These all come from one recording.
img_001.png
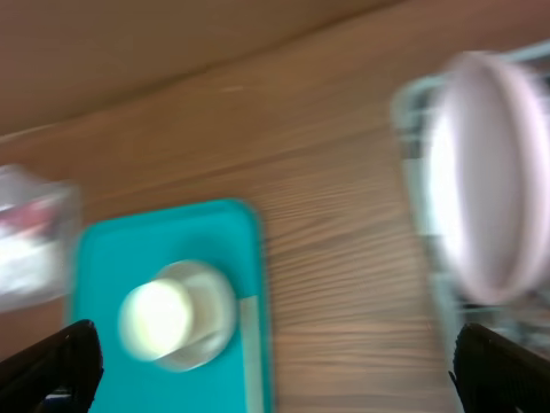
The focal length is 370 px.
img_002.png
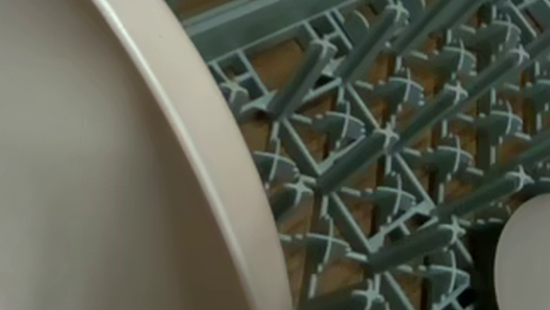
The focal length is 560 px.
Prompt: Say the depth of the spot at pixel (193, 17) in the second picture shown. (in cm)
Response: 28.1 cm

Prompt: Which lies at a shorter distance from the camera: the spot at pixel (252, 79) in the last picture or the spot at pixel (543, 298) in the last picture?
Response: the spot at pixel (543, 298) in the last picture

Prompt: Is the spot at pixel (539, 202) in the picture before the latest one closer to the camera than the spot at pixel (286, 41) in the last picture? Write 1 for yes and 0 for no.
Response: 1

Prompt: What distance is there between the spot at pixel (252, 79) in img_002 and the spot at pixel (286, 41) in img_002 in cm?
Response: 4.2 cm

